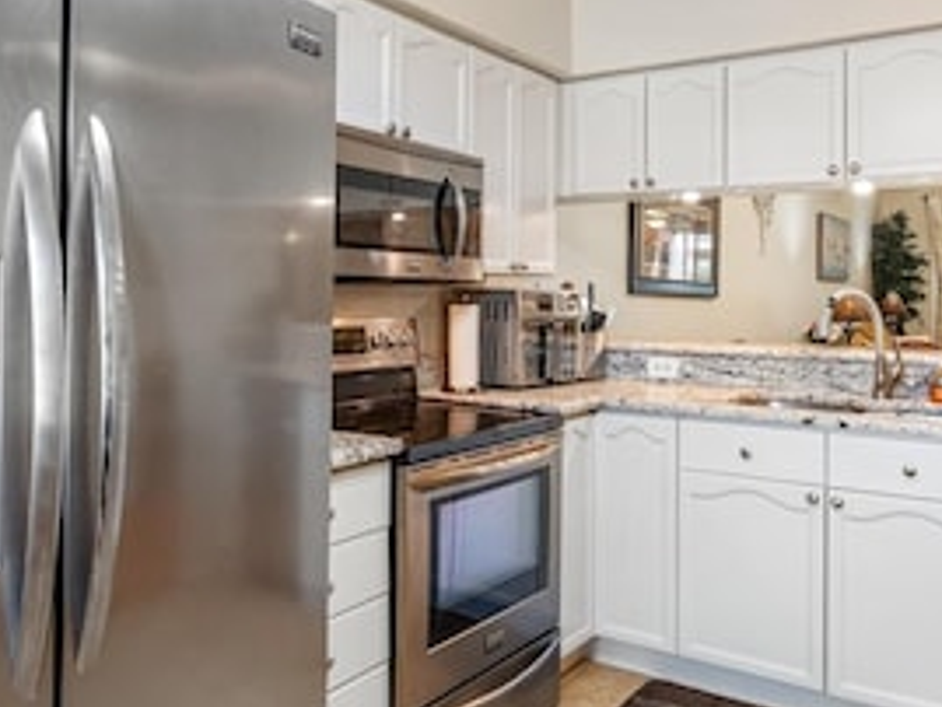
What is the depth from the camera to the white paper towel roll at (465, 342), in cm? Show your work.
Edges: (463, 302), (463, 393)
Real size parallel to the image plane ≈ 32.5 cm
Size in pixels = 393 - 302 = 91 px
Focal length ≈ 930 px
Distance = focal length * real size / size in pixels = 930 * 32.5 / 91 = 332.1 cm
